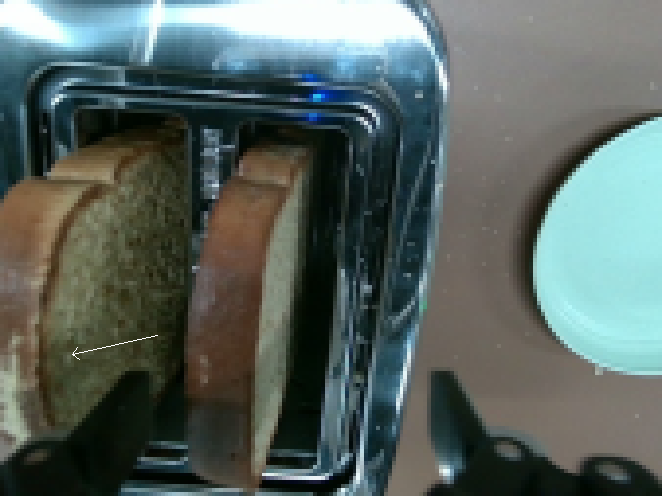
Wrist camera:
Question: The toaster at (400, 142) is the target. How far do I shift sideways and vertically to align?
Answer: 35mm right, 80mm up

